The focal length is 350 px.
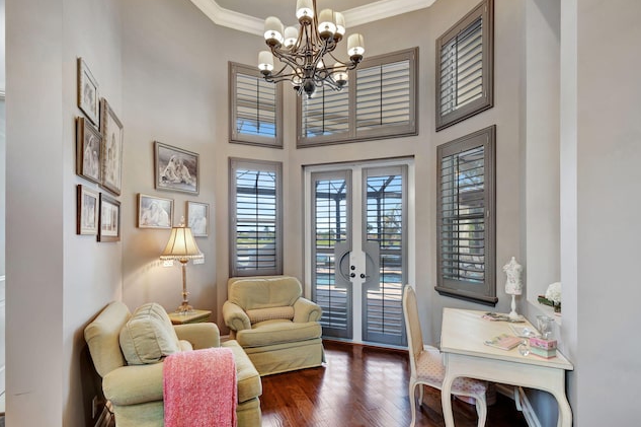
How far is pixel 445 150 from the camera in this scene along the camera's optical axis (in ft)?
12.4

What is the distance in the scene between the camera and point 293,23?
15.0ft

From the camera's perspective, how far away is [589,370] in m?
1.72

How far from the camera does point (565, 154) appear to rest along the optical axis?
1.92 meters

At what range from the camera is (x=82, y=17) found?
2.18 m

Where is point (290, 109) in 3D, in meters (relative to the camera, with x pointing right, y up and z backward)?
(-0.42, 1.45, -4.81)

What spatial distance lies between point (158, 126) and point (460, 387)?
363 centimetres

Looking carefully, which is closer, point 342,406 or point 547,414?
point 547,414

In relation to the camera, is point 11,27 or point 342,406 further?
point 342,406

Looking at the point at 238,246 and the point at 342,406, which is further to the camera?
the point at 238,246

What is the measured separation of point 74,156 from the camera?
6.61ft

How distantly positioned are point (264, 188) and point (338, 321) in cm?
203

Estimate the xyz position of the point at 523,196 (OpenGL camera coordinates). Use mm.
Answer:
(1634, 139, -2783)

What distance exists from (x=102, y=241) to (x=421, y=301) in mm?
3298

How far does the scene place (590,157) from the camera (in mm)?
1748

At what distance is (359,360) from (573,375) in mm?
2481

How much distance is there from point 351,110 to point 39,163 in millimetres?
3459

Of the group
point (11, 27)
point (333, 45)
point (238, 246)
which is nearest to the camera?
point (11, 27)

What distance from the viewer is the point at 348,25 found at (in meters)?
4.50

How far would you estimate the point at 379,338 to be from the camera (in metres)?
4.35

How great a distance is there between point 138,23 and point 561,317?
14.0 feet

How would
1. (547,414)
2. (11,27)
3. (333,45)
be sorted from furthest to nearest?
(333,45)
(547,414)
(11,27)

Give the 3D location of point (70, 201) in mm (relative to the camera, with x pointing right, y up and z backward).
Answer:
(-1413, 69, -1952)
